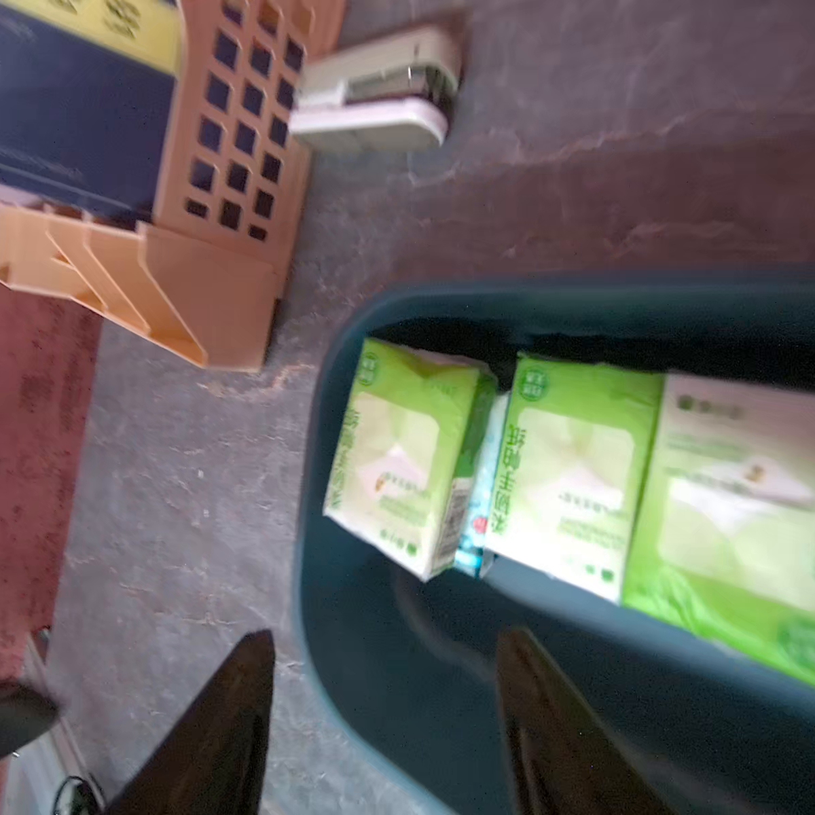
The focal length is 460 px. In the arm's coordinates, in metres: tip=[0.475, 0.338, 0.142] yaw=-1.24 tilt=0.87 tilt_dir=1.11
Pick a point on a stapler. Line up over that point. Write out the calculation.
Stapler: at (375, 94)
Going straight down, the gripper lands at: (541, 574)
Error right in the picture: about -0.078 m
Error up in the picture: about 0.211 m
Picture right, in the arm's axes = (cos(yaw), sin(yaw)) = (cos(-1.24), sin(-1.24)) = (0.325, -0.946)
Picture up, in the arm's axes = (-sin(yaw), cos(yaw)) = (0.946, 0.325)
Move = error right * picture right + error up * picture up = -0.078 * (0.325, -0.946) + 0.211 * (0.946, 0.325) = (0.174, 0.142) m
Goal = tip + move = (0.475, 0.338) + (0.174, 0.142) = (0.649, 0.480) m
Length of the move = sqrt(0.174^2 + 0.142^2) = 0.225 m
Already lined up (within 0.02 m)? 0.225 >= 0.02, so no
